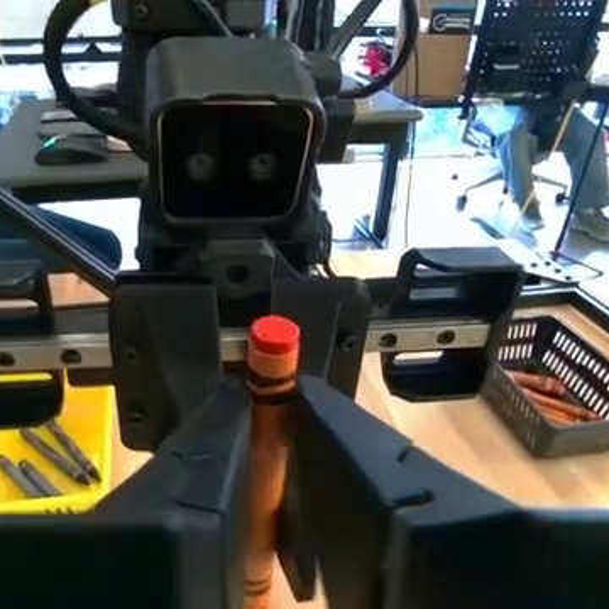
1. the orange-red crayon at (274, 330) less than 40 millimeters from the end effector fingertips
Yep.
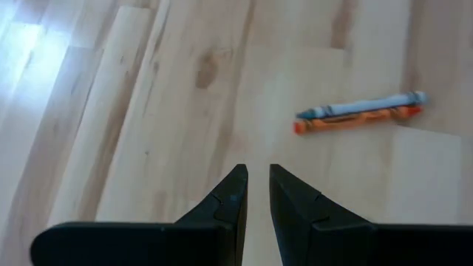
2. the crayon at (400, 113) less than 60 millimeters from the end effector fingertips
Nope.
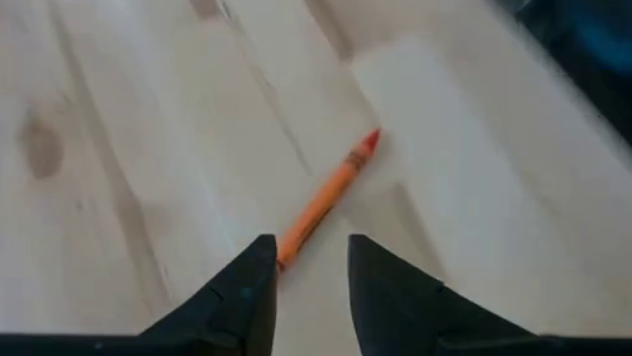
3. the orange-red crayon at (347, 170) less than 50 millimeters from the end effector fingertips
Nope.
